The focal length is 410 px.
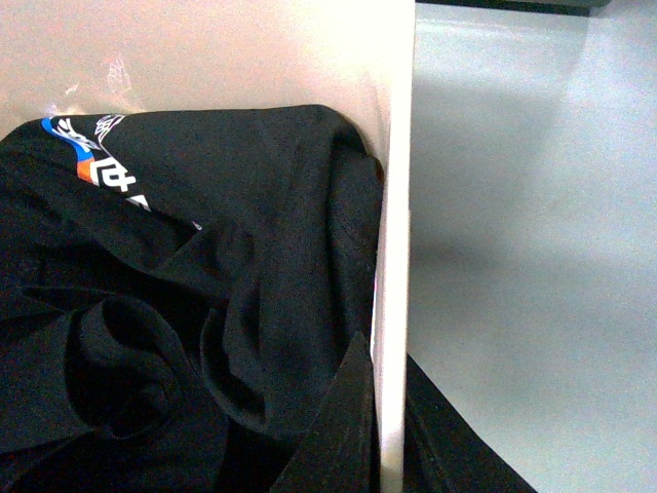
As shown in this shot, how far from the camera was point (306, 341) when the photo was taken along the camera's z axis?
14.1cm

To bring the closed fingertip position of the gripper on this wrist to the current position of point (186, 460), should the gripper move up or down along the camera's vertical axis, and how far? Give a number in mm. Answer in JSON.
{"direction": "down", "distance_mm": 95}

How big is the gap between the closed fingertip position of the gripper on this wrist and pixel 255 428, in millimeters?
92

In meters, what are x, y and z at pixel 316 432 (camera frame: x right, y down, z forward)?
(-0.002, 0.030, 0.067)

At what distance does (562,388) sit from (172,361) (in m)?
0.249

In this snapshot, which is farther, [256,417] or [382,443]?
[256,417]

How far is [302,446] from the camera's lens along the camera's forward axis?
2.56 inches

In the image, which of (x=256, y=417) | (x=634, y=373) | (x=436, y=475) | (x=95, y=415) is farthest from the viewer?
(x=634, y=373)

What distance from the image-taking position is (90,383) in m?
0.220

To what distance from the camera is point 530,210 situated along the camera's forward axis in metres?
0.284

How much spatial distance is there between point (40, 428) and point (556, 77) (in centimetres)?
38.6

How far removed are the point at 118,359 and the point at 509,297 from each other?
0.248 metres

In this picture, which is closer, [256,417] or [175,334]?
[256,417]

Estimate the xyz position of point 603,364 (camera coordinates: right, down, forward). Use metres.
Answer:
(0.183, 0.075, 0.270)

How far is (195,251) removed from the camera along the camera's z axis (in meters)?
0.226

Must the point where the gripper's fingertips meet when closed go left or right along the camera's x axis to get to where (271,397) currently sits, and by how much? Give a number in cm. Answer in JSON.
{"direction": "left", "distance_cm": 2.8}

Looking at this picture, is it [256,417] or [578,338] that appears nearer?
[256,417]

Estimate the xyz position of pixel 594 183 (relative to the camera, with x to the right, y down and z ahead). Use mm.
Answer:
(185, -47, 282)

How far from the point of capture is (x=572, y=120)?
28.6 cm

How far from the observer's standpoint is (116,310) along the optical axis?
22.3 centimetres

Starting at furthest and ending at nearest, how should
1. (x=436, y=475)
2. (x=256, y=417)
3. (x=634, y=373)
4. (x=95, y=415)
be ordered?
1. (x=634, y=373)
2. (x=95, y=415)
3. (x=256, y=417)
4. (x=436, y=475)

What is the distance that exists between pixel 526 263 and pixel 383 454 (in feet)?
0.813

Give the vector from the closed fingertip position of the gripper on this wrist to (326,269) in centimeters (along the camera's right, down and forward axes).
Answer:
(-0.9, -1.6, 4.7)

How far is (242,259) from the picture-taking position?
0.225 metres

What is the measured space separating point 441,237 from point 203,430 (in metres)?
0.196

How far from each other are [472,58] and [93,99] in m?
0.254

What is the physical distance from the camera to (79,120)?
0.241m
